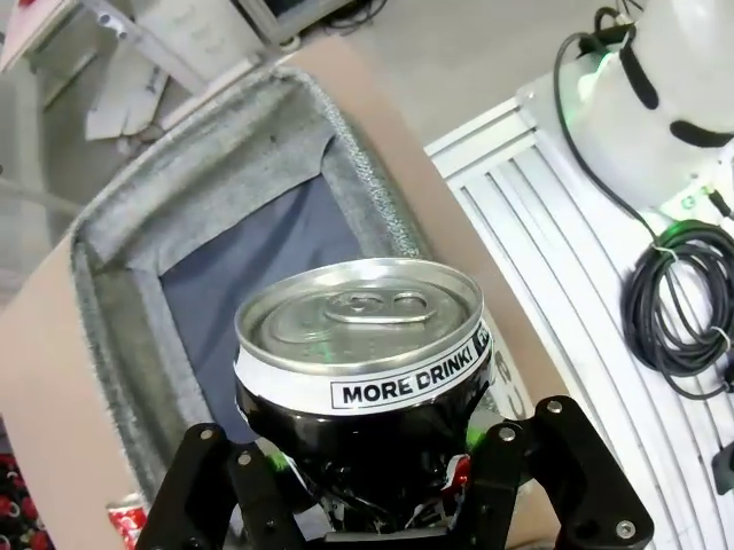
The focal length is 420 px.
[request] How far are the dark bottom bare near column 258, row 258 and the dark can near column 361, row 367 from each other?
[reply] Approximately 22.0 cm.
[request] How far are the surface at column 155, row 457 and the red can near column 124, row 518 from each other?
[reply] Approximately 8.9 cm.
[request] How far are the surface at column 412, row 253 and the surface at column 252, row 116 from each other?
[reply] Approximately 14.6 cm.
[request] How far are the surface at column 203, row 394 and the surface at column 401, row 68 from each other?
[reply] Approximately 119.4 cm.
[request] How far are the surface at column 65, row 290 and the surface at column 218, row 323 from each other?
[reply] Approximately 21.1 cm.
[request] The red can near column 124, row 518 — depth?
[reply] It's about 25.7 cm away.
